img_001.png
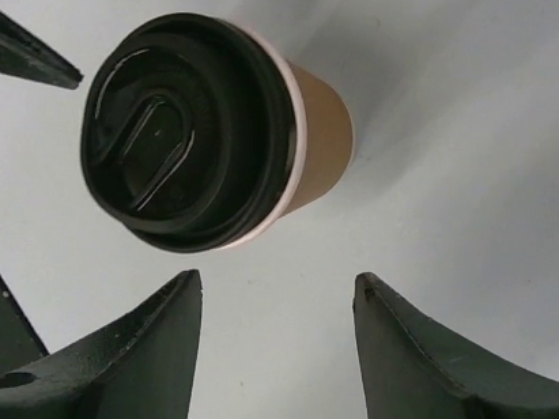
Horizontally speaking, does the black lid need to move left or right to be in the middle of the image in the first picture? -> Right.
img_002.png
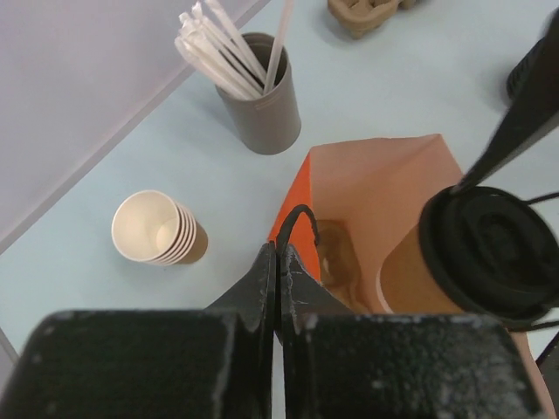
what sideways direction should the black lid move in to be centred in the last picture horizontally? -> Left.
